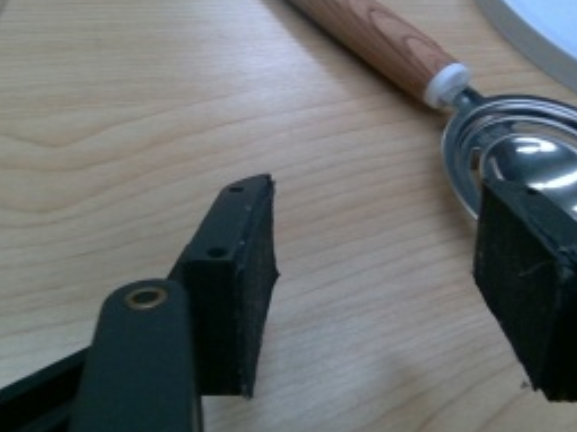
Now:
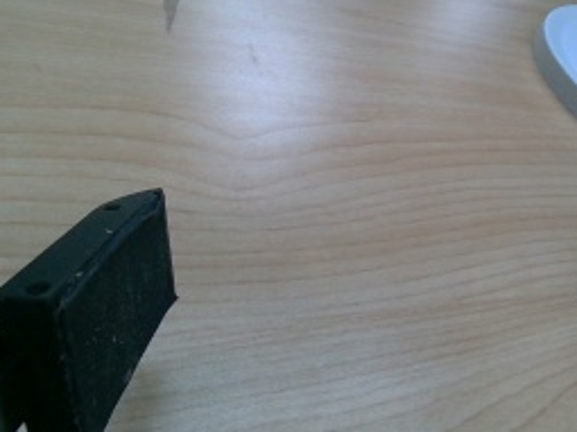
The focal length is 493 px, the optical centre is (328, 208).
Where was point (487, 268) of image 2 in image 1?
[360, 261]
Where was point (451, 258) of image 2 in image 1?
[312, 257]
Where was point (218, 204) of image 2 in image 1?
[17, 234]
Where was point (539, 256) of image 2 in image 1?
[434, 235]
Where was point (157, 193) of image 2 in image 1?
on the gripper
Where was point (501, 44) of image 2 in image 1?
out of view
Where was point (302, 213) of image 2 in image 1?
[123, 229]
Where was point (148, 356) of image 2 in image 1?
out of view
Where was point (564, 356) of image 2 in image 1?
[448, 363]
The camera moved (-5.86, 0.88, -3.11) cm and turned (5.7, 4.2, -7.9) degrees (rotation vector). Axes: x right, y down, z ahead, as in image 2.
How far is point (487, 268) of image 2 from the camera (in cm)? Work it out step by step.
Match in image 1: (360, 261)
Lens distortion: small
With the camera's turn undone = (360, 261) rotated by (-5.7, -4.2, 7.9) degrees = (313, 313)
Shift in x = 313 - 487 = -174 px
Pixels from centre = 313 - 328 = -15 px
Depth = (focal length · move right - pixels from centre · move ahead) / shift = (493 · (-5.86) - (-15) · (-3.11)) / (-174) = (-2888.98 - 46.65) / (-174) = -2935.63 / (-174) = 16.9 cm
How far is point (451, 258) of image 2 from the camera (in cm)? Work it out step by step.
Match in image 1: (312, 257)
Lens distortion: small
With the camera's turn undone = (312, 257) rotated by (-5.7, -4.2, 7.9) degrees = (265, 302)
Shift in x = 265 - 451 = -186 px
Pixels from centre = 265 - 328 = -63 px
Depth = (focal length · move right - pixels from centre · move ahead) / shift = (493 · (-5.86) - (-63) · (-3.11)) / (-186) = (-2888.98 - 195.93) / (-186) = -3084.91 / (-186) = 16.6 cm
